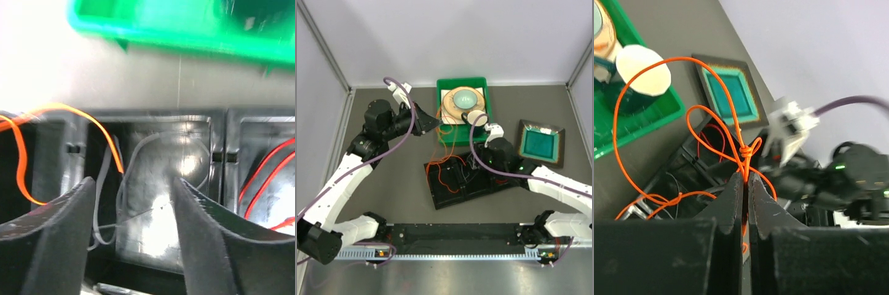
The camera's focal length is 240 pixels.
When the point at [111, 187] and the point at [219, 260] are compared by camera distance, the farther is the point at [111, 187].
The camera depth at the point at [124, 97] is 0.281 m.
The range from the camera to the point at [87, 58] is 0.301 m.
From the viewpoint of this photo, the point at [197, 162] is 0.248 m away.
